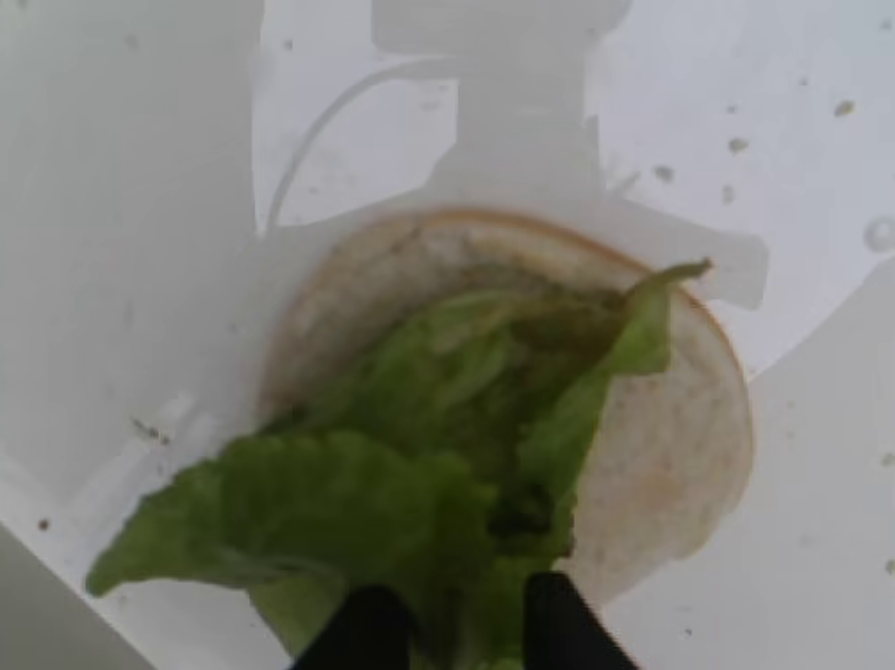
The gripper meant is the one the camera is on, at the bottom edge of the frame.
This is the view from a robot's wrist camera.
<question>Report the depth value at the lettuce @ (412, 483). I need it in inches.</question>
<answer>4.4 in.</answer>
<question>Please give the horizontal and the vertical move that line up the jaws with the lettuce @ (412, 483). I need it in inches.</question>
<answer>Left 0.3 in and up 0.9 in.</answer>
